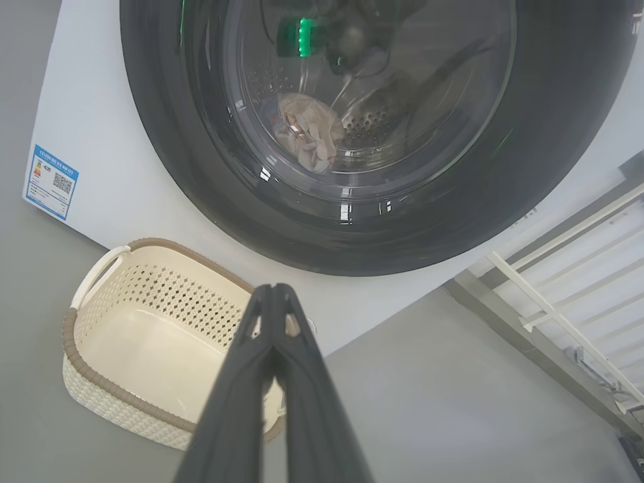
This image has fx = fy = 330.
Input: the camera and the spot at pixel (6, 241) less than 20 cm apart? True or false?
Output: false
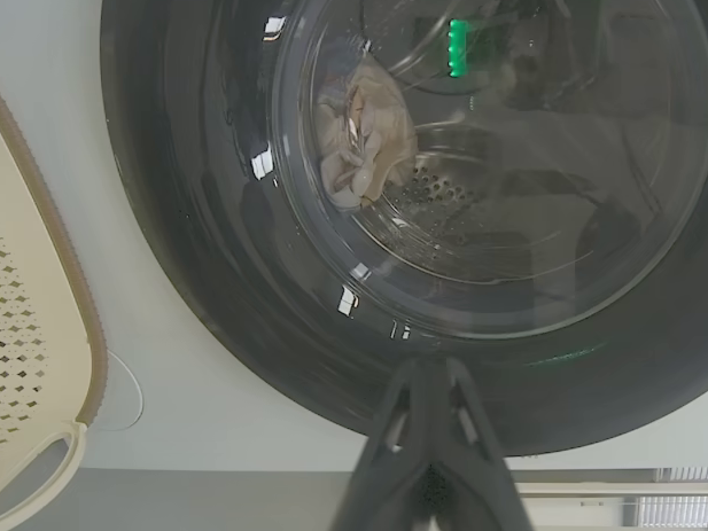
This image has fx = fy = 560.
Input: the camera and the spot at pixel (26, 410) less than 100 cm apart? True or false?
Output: true
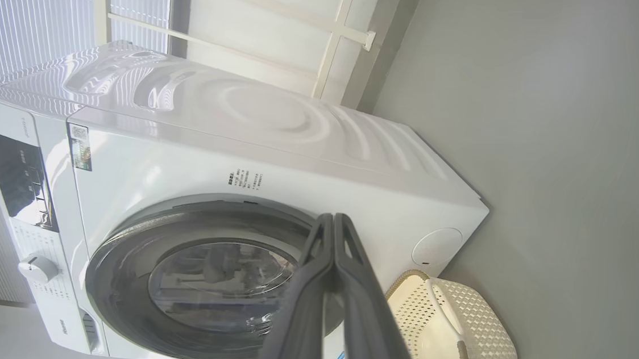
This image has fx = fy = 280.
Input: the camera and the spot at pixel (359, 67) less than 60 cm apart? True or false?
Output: false
